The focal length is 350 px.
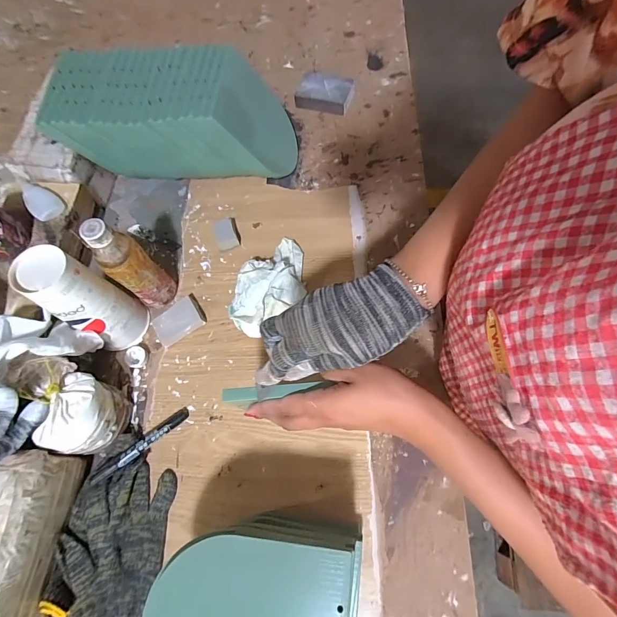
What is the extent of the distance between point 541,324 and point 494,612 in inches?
55.19

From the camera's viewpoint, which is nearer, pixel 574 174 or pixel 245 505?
pixel 574 174

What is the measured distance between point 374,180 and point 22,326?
55.0cm

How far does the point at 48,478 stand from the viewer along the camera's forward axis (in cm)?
39.6

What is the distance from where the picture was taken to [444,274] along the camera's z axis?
11.23 inches

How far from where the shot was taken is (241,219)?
606 millimetres

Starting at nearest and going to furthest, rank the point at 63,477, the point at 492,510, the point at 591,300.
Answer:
the point at 591,300 → the point at 492,510 → the point at 63,477

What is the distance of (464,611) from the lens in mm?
362

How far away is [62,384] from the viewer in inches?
16.42

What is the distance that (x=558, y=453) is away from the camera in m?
0.143

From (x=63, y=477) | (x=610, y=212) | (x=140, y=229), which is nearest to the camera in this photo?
(x=610, y=212)

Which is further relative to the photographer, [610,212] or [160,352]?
[160,352]

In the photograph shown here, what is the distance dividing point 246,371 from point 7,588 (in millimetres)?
318

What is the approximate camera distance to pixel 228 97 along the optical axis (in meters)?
0.523

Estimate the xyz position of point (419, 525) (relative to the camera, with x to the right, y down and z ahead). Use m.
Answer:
(0.128, 0.252, 0.398)

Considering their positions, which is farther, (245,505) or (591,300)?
(245,505)

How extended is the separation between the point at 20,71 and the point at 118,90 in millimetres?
490

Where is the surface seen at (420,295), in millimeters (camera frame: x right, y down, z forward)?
(90, -10, 280)

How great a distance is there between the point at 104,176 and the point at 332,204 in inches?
16.06

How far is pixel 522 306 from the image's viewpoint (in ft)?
0.514

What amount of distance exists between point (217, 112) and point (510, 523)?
0.572m

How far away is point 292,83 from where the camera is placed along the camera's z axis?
2.450ft

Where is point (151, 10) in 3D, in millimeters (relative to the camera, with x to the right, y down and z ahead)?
(-371, -702, 858)
